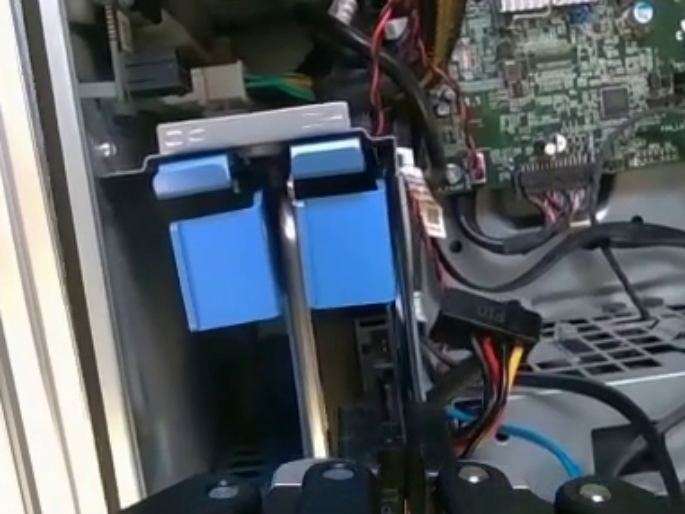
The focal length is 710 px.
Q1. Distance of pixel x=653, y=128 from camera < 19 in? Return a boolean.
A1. True

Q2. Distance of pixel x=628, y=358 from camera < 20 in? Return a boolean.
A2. True

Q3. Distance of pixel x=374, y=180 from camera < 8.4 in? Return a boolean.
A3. True

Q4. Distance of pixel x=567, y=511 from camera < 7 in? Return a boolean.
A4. True

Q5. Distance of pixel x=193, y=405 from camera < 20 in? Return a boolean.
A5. True

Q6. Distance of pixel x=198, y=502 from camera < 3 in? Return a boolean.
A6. False

